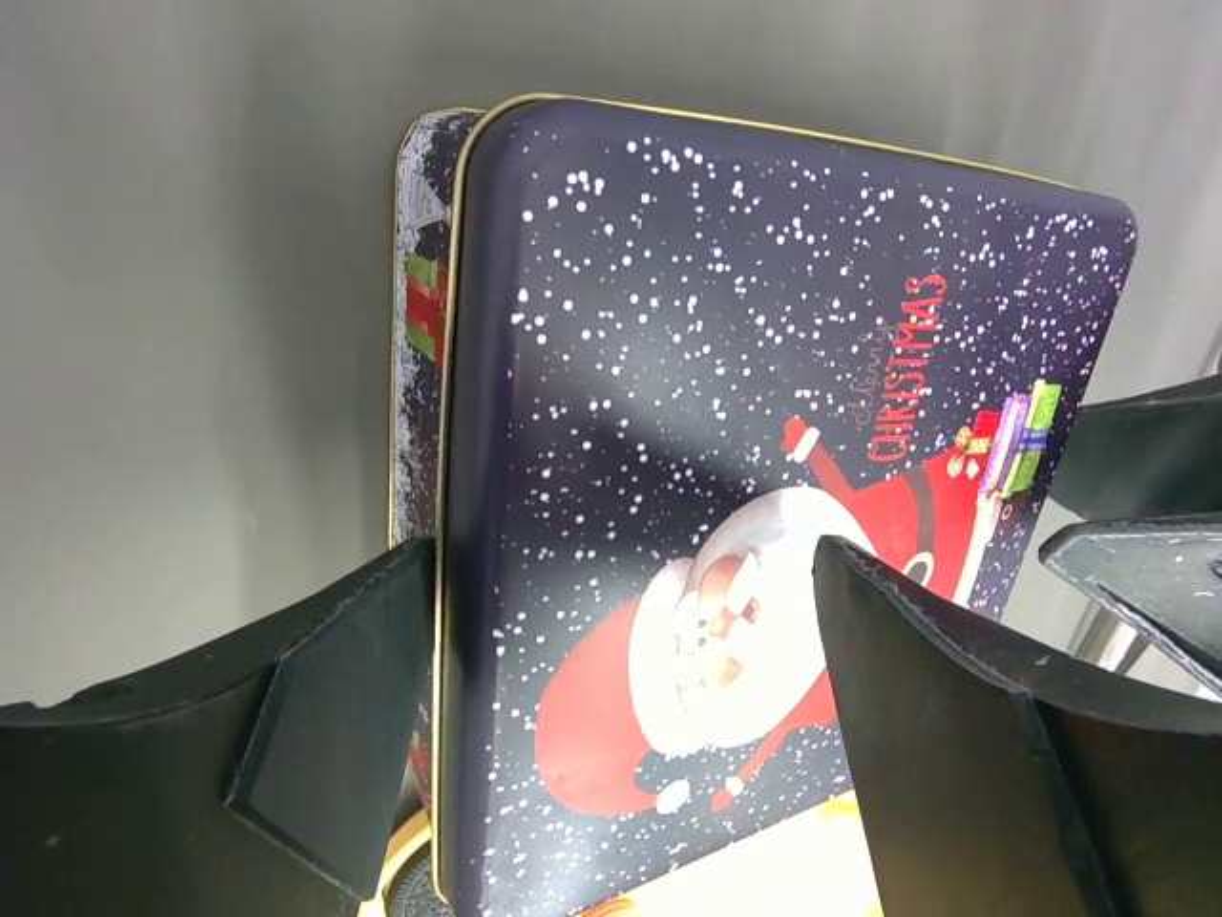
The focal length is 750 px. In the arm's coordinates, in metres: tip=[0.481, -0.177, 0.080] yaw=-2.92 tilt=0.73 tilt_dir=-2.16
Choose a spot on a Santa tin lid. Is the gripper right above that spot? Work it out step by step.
Santa tin lid: at (739, 342)
Where the gripper would land: (625, 555)
Error right in the picture ≈ 0.020 m
Error up in the picture ≈ 0.043 m
Picture right, in the arm's axes = (cos(yaw), sin(yaw)) = (cos(-2.92), sin(-2.92)) = (-0.976, -0.220)
Picture up, in the arm's axes = (-sin(yaw), cos(yaw)) = (0.220, -0.976)
Move = error right · picture right + error up · picture up = 0.020 · (-0.976, -0.220) + 0.043 · (0.220, -0.976) = (-0.010, -0.046) m
Goal = tip + move = (0.481, -0.177) + (-0.010, -0.046) = (0.471, -0.223) m
Distance to move = √((-0.010)² + (-0.046)²) = 0.047 m
Lined up (within 0.02 m)? 0.047 ≥ 0.02, so no
